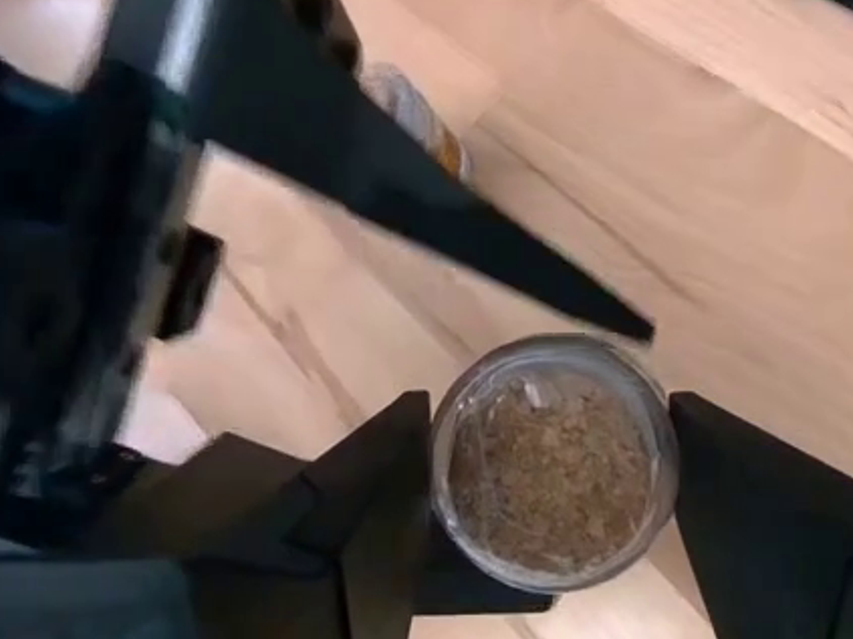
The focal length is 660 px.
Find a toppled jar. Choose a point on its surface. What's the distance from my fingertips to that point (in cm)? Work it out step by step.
Where the fingertips would meet: at (554, 429), depth ≈ 11.0 cm
Toppled jar: at (553, 460), depth ≈ 9.4 cm
Forward = object depth - fingertip depth = 9.4 - 11.0 = -1.6 cm
Right of the fingertips ≈ -0.1 cm
Down from the fingertips ≈ 0.2 cm
Total distance = √(forward² + right² + down²) = √((-1.6)² + (-0.1)² + 0.2²) = 1.6 cm
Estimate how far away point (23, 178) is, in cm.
8.5
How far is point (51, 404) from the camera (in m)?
0.099
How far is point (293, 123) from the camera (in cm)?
8.3
